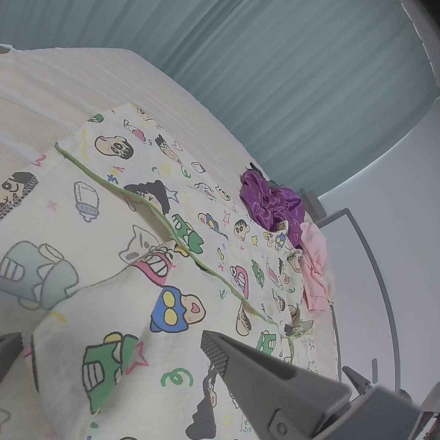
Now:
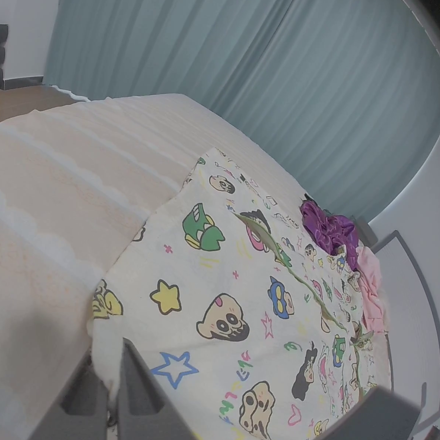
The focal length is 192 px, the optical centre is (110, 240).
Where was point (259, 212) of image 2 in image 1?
[157, 184]
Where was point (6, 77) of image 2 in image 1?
out of view
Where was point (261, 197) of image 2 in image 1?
[182, 163]
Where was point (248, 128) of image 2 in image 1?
[200, 92]
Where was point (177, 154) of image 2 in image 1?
[64, 112]
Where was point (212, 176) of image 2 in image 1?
[101, 137]
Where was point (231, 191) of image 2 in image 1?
[127, 155]
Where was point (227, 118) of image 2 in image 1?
[178, 79]
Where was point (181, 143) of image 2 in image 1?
[83, 98]
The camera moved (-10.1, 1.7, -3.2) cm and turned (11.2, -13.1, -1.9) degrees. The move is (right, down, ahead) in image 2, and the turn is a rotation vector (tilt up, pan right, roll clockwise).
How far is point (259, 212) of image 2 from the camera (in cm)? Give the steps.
In image 1: (157, 184)
Lens distortion: too large to triangulate
Depth by eye ≈ 21.2 cm
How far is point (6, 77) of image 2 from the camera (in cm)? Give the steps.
In image 1: out of view, so can't triangulate
Depth by eye ≈ 120.6 cm
